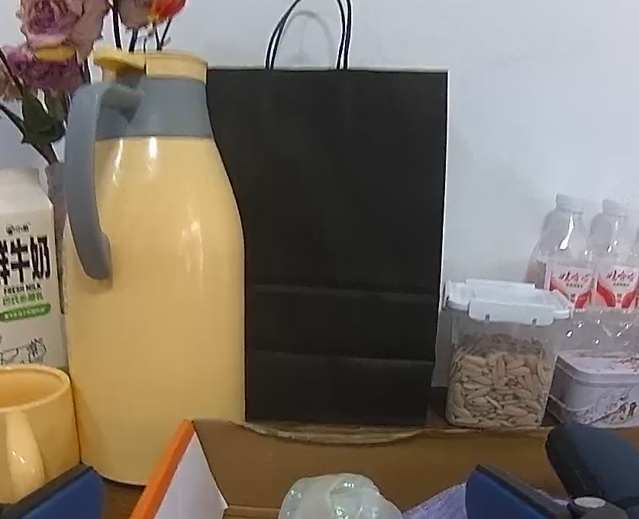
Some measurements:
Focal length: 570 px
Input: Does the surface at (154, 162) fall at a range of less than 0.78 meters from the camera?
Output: yes
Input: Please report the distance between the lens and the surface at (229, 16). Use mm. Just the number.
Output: 588
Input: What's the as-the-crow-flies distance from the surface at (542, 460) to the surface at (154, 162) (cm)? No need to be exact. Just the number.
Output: 33
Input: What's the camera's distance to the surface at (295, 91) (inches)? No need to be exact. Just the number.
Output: 20
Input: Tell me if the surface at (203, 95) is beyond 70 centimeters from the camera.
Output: no
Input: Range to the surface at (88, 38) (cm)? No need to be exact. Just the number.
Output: 41
